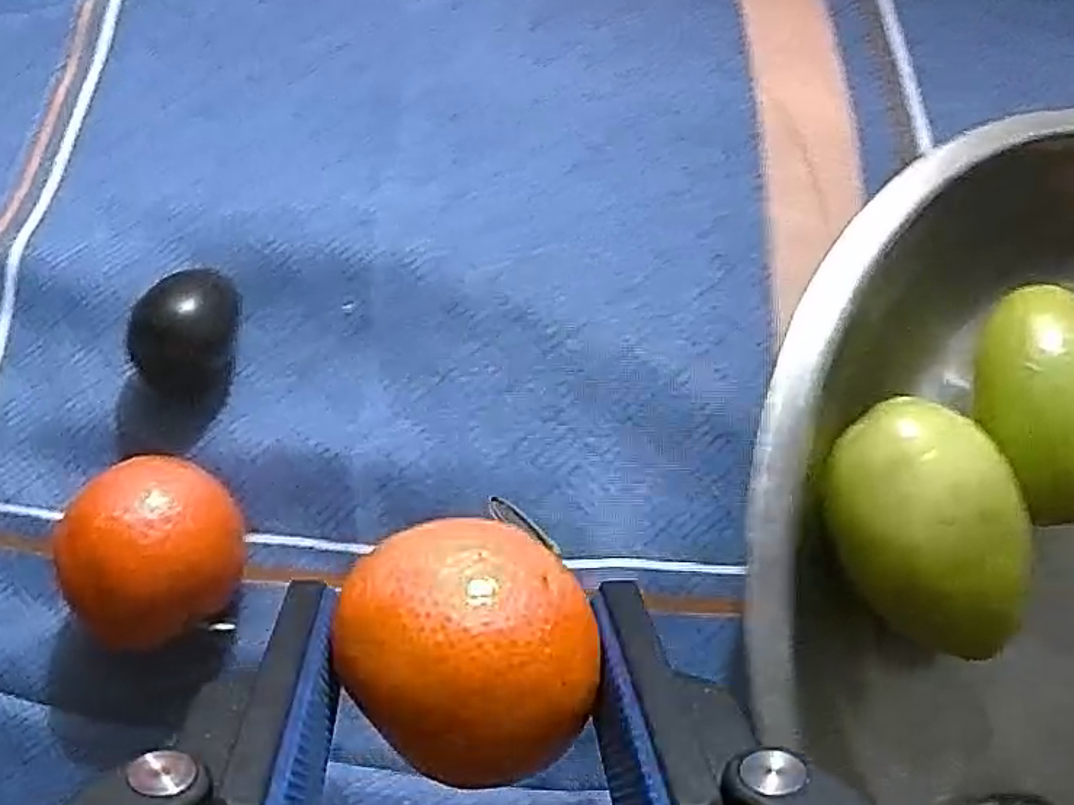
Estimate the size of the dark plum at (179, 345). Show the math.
Physical span ≈ 3.0 cm
Edges: (169, 402), (193, 268)
Apparent span = √((193 − 169)² + (402 − 268)²) = 136 px
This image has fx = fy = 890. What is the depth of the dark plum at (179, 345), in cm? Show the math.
Depth = focal length × physical span / apparent span = 890 × 3.0 / 136 = 19.6 cm
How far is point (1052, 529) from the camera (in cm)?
16.5
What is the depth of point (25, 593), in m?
0.180
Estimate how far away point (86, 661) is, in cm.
17.3
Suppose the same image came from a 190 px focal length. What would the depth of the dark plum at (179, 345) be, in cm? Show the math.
Depth = focal length × physical span / apparent span = 190 × 3.0 / 136 = 4.2 cm
